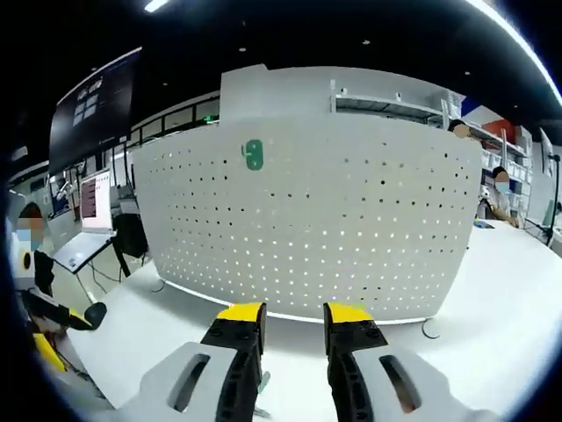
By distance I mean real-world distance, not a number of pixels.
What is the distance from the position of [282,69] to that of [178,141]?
284.2 centimetres

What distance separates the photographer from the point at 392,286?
0.272 metres

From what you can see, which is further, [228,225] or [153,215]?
[153,215]

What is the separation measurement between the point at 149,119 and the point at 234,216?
5.184 metres

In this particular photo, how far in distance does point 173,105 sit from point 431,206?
4.746 metres

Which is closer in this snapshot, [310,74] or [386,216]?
[386,216]

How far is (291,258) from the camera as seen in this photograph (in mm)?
296

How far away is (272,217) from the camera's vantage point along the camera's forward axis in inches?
10.95

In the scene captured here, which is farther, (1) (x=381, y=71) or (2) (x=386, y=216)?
(1) (x=381, y=71)

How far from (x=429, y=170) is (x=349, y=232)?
0.152 metres

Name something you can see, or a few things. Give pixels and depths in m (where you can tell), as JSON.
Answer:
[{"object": "plate", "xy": [334, 219], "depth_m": 0.259}, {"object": "tabletop", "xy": [510, 291]}, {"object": "mounted hook", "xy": [253, 156], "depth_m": 0.254}]

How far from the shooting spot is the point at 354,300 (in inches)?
11.70

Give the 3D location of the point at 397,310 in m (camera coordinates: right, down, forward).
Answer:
(0.207, 0.186, 0.288)

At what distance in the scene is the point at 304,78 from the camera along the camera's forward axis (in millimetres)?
2204

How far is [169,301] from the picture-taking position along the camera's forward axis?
35.4 cm

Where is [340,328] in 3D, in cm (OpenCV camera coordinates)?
(2.3, 5.3, 7.4)

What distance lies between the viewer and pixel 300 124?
22.6 cm

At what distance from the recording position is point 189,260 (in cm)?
35.7
